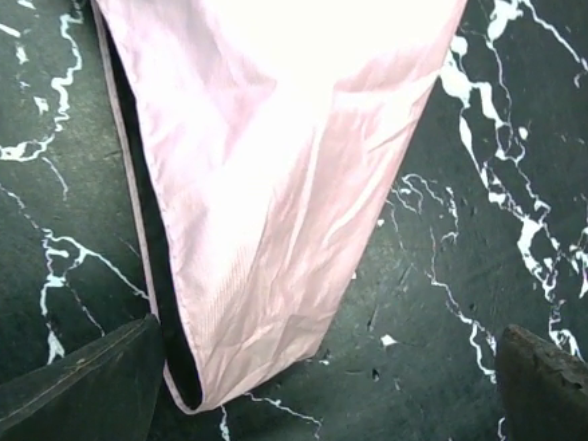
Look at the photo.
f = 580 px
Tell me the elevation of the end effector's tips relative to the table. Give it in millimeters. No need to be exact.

50 mm

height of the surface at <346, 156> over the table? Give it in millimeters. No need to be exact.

50 mm

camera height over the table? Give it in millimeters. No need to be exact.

188 mm

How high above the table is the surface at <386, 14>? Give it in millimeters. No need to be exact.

55 mm

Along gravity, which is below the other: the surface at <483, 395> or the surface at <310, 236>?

The surface at <483, 395>

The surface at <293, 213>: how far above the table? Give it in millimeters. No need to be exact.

52 mm

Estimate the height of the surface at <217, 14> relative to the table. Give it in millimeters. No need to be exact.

54 mm

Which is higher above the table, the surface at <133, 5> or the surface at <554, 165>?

The surface at <133, 5>

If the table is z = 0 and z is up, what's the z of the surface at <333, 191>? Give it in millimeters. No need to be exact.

48 mm

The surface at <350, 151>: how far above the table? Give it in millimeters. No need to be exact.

50 mm

